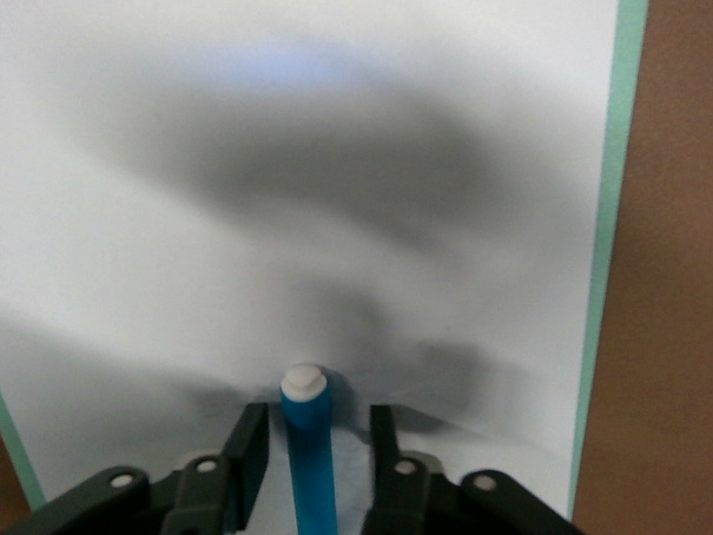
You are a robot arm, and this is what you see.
> I'd like to know how much farther the point at [595, 474] is than the point at [387, 292] from where the camera is. I need it in cm.
roughly 2.2 cm
> I'd like to know how much farther the point at [555, 490] is than the point at [259, 417] from where the camera is. I need it in cm.
roughly 2.3 cm
> Distance from the point at [555, 490] to the blue marker at [311, 454], in cm?
roughly 9.4 cm
> At what distance from the camera does the blue marker at [311, 454] appear, in cm?
roughly 15.4 cm
> Give the depth of the point at [213, 288] relative to the camera. I need it in cm.
roughly 14.9 cm
